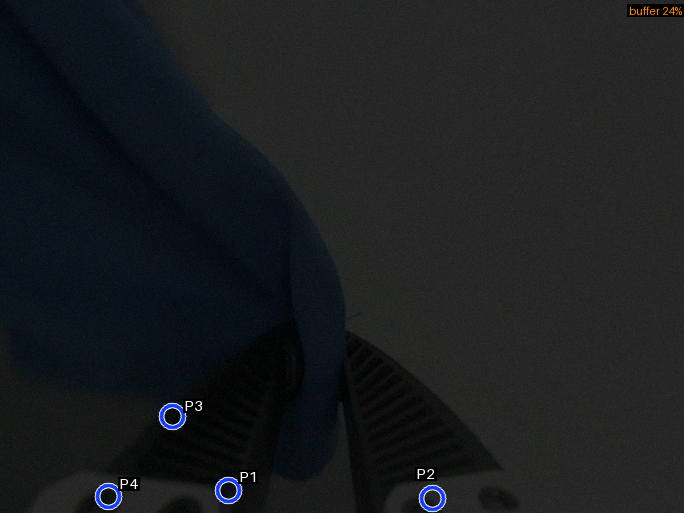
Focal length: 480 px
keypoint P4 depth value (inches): 2.8
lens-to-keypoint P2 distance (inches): 3.0
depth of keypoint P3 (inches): 3.6
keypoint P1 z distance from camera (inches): 3.1
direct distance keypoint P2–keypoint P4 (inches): 1.9
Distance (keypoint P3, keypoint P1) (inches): 0.8
